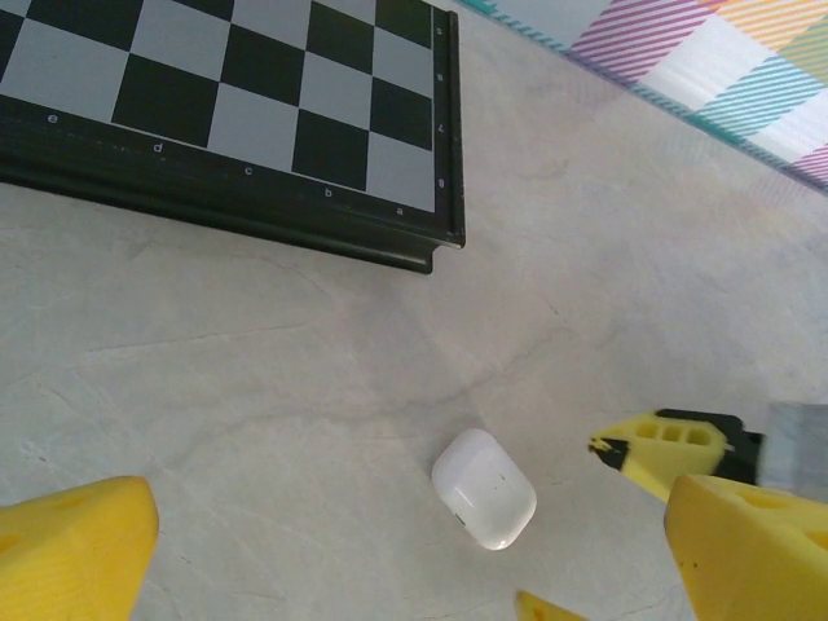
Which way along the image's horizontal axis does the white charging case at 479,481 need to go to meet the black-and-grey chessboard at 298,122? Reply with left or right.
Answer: left
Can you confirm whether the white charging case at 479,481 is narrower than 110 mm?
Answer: yes
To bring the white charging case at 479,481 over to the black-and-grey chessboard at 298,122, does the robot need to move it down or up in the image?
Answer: up
